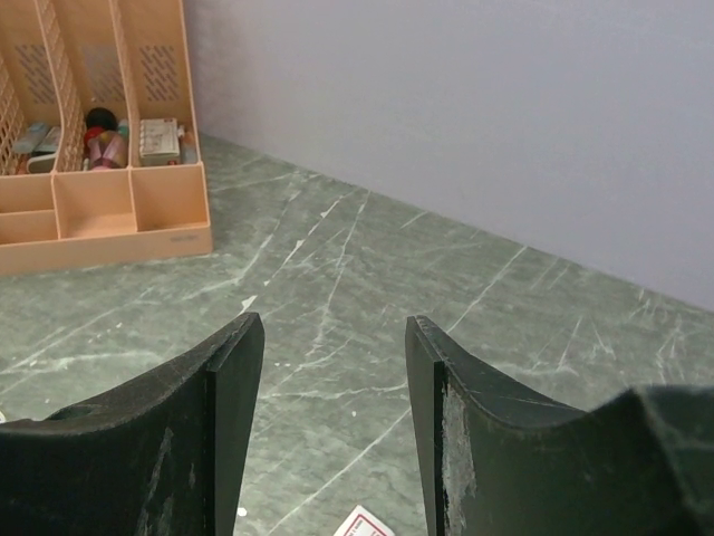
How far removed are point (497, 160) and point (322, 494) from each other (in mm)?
459

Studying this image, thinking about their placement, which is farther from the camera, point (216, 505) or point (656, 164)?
point (656, 164)

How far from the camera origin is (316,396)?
472mm

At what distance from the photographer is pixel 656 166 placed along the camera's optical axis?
56.4 cm

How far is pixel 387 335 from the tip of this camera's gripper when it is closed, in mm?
396

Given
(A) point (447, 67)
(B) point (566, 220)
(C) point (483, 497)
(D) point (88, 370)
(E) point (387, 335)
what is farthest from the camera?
(B) point (566, 220)

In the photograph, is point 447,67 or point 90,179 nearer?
point 90,179

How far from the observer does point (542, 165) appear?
619 millimetres

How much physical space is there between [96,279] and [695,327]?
0.727 m

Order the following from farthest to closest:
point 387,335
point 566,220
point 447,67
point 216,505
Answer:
point 566,220, point 447,67, point 387,335, point 216,505

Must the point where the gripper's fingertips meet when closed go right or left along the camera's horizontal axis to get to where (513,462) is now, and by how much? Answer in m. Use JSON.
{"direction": "right", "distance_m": 0.023}

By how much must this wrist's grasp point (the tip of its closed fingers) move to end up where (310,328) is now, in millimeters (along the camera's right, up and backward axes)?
(-44, -49, -383)

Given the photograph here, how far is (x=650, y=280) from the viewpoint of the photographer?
64.8 cm

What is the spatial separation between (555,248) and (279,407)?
444mm

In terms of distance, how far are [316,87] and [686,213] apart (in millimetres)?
504

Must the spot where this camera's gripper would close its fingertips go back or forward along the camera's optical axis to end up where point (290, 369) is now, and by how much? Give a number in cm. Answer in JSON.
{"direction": "forward", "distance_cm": 34.2}

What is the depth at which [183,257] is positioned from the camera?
589 millimetres

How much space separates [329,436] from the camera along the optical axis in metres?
0.444

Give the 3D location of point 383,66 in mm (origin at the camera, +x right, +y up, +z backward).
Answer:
(34, 263, -629)

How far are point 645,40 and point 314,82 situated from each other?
405 mm

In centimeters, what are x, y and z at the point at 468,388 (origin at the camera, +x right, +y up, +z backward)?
(1.9, -2.1, -8.5)

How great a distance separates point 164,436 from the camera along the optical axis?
0.239 ft

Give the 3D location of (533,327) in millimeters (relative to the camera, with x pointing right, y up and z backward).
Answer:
(209, -71, -575)

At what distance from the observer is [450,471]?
8.3 centimetres

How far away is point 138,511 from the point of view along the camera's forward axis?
0.212ft

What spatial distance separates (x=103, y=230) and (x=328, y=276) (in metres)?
0.275

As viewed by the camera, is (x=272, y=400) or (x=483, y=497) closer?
(x=483, y=497)
